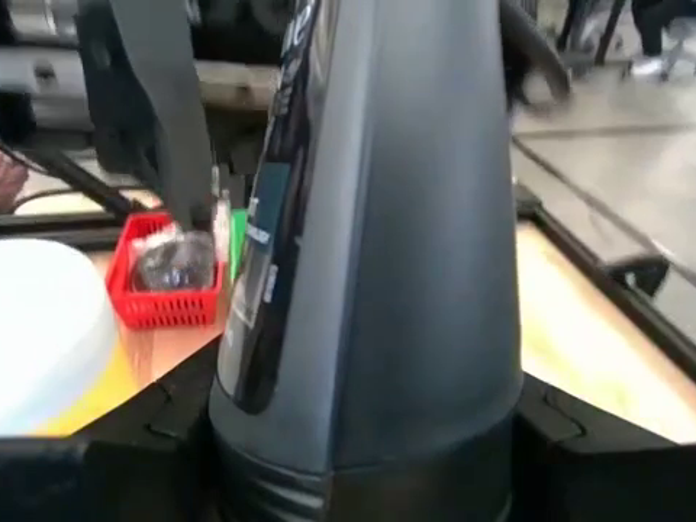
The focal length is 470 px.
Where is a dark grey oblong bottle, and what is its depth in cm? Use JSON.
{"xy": [370, 382], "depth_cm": 5.7}
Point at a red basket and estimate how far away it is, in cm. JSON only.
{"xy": [183, 306], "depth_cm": 46.1}
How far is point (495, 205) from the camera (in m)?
0.060
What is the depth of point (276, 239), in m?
0.063
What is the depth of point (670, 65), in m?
4.266
